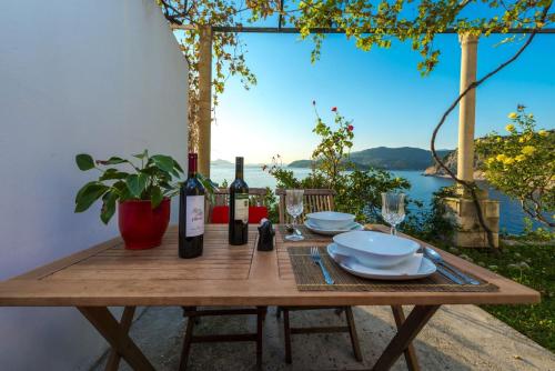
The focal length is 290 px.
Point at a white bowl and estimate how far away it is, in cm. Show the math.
Pixel: (375, 248)
Endpoints: (333, 241), (415, 251)
Apparent size = √((415 - 333)² + (251 - 241)²) = 83 px
True size ≈ 21.6 cm
Depth = focal length · true size / apparent size = 290 · 21.6 / 83 = 75.5 cm
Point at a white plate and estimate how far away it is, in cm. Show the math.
Pixel: (384, 272)
Endpoints: (328, 253), (433, 272)
Apparent size = √((433 - 328)² + (272 - 253)²) = 107 px
True size ≈ 25.3 cm
Depth = focal length · true size / apparent size = 290 · 25.3 / 107 = 68.6 cm
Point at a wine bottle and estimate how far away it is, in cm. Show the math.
Pixel: (191, 213)
Endpoints: (189, 258), (192, 153)
Apparent size = √((192 - 189)² + (258 - 153)²) = 105 px
True size ≈ 28.4 cm
Depth = focal length · true size / apparent size = 290 · 28.4 / 105 = 78.4 cm
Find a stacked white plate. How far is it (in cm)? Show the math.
Pixel: (380, 256)
Endpoints: (328, 246), (435, 267)
Apparent size = √((435 - 328)² + (267 - 246)²) = 109 px
True size ≈ 27.3 cm
Depth = focal length · true size / apparent size = 290 · 27.3 / 109 = 72.6 cm
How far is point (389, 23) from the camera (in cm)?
216.5
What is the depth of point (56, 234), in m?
1.002
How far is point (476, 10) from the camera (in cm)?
207.7
